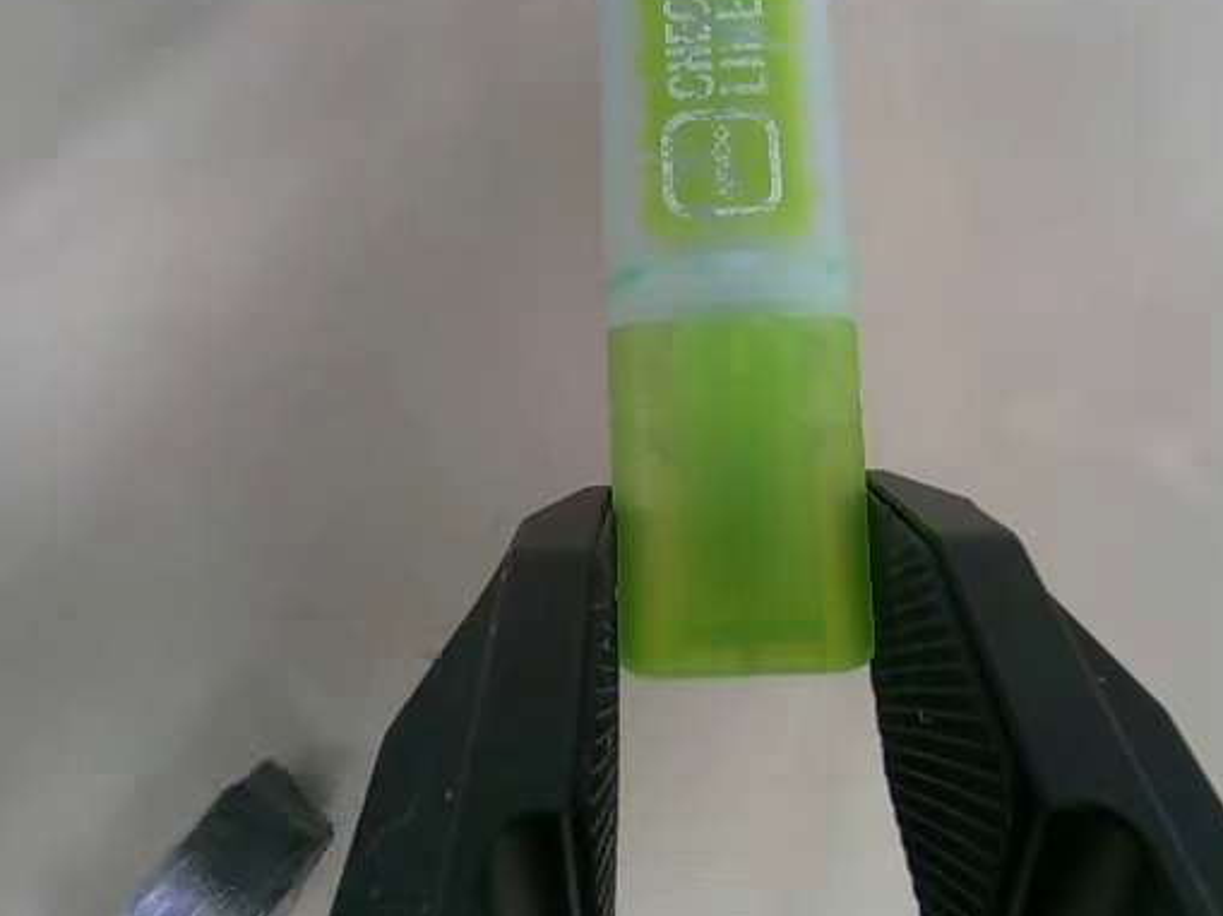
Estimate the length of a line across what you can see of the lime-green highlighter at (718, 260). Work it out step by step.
True size ~ 2.2 cm
Edges: (610, 266), (845, 255)
Apparent size = sqrt((845 - 610)**2 + (266 - 255)**2) = 235 px
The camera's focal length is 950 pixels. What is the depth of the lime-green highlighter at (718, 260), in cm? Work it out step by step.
Depth = focal length * true size / apparent size = 950 * 2.2 / 235 = 8.9 cm
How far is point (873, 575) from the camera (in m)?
0.087
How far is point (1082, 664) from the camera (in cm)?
6.5
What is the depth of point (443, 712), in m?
0.065
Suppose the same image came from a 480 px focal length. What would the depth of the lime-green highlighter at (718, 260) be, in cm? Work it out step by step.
Depth = focal length * true size / apparent size = 480 * 2.2 / 235 = 4.5 cm
